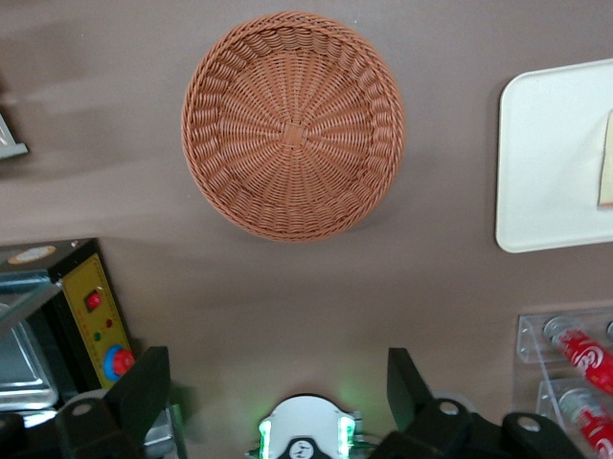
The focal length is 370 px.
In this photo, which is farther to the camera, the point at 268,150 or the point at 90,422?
the point at 268,150

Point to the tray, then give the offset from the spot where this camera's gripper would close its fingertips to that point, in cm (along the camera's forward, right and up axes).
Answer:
(546, 162), offset (37.7, 36.0, 15.9)

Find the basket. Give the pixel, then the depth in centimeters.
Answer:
(293, 125), 51.9 centimeters

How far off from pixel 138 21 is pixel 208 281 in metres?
0.396

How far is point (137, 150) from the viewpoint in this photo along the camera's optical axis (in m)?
0.555

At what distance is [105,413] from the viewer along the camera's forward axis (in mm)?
105

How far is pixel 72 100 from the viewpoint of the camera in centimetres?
53.2

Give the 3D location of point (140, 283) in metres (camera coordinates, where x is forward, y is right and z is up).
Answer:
(0.641, -0.292, -0.085)

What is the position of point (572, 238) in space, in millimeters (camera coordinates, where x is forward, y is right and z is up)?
(582, 415, -6)

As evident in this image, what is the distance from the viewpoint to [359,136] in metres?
0.523

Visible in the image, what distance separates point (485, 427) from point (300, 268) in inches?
20.53

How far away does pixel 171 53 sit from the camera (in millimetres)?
504

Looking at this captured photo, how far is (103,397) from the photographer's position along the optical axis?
112mm

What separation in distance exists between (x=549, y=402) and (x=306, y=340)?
415 millimetres

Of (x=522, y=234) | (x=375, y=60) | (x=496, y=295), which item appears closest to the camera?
(x=375, y=60)

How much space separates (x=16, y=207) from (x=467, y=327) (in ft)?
2.564

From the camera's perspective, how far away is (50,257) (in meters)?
0.531

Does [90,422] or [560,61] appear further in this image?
[560,61]

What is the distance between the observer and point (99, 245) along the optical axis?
61.4 centimetres
